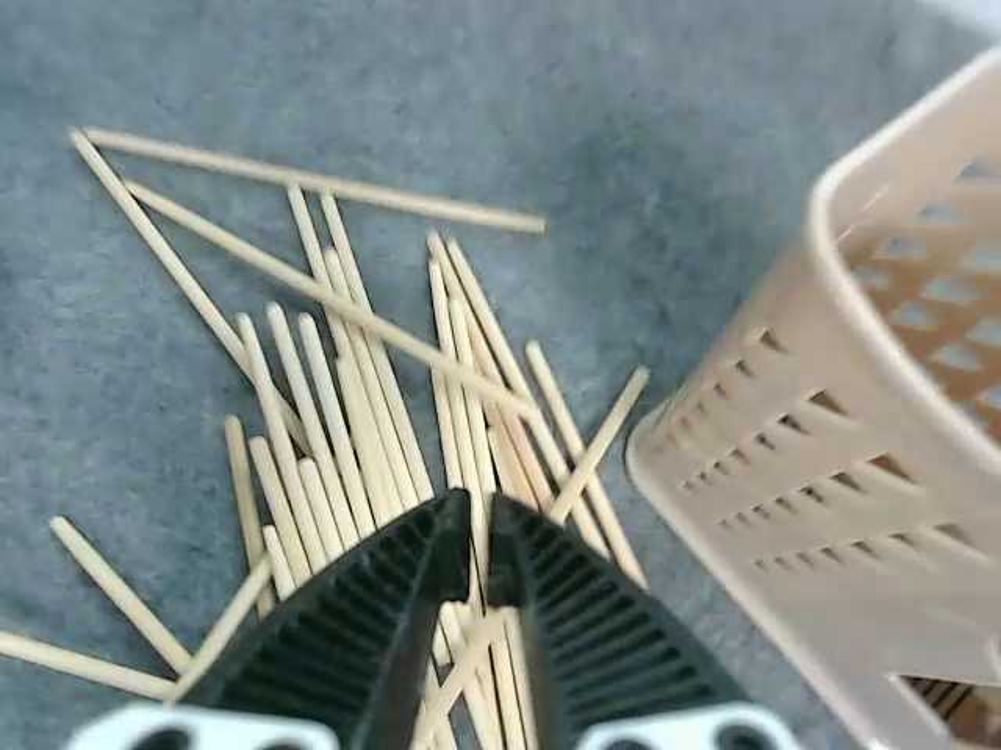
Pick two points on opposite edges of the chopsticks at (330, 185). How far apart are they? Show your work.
Real size ≈ 19.3 cm
Edges: (80, 135), (543, 228)
Size in pixels = √((543 - 80)² + (228 - 135)²) = 472 px
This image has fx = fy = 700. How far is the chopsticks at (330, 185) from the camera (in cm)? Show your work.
Depth = focal length × real size / size in pixels = 700 × 19.3 / 472 = 28.6 cm
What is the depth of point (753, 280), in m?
0.29
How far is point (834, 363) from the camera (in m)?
0.12
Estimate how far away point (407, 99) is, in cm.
31.1
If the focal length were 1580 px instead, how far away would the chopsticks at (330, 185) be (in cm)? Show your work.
Depth = focal length × real size / size in pixels = 1580 × 19.3 / 472 = 64.6 cm
